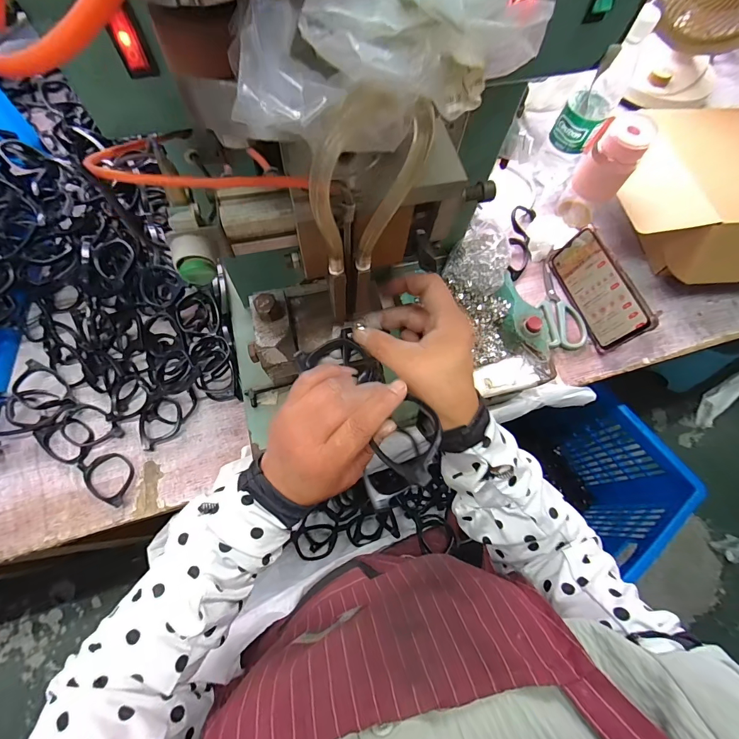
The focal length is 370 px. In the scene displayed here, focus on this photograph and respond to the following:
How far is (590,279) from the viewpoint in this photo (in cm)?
52.4

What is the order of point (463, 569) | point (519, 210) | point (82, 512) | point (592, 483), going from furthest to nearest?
point (592, 483) → point (519, 210) → point (82, 512) → point (463, 569)

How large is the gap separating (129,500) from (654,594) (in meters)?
1.369

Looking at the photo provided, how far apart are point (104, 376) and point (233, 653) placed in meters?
0.348

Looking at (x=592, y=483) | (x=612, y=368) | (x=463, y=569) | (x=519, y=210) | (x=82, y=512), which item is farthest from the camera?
(x=592, y=483)

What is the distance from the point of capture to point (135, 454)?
44.3 centimetres

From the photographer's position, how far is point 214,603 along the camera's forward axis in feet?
0.872

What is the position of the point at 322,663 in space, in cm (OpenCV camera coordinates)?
(-3.0, 19.1, 24.2)

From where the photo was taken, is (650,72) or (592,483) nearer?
(650,72)

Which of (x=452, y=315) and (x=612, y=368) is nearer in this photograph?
(x=452, y=315)

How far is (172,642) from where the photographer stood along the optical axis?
0.833ft

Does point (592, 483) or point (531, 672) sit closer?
point (531, 672)

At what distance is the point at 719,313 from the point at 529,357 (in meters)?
0.369

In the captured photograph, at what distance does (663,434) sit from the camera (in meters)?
1.335

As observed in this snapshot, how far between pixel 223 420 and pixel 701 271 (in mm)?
701

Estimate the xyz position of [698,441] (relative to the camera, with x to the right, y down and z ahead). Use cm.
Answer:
(113.6, 24.9, 128.6)

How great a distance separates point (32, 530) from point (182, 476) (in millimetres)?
162

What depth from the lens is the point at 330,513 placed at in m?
0.536

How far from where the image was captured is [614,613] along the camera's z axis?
0.834 ft

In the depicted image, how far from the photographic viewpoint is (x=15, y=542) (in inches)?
15.93

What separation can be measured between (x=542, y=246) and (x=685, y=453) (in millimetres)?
1217

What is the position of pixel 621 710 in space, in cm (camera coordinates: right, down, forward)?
(13.2, 17.8, 19.4)

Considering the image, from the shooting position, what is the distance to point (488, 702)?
0.214 meters
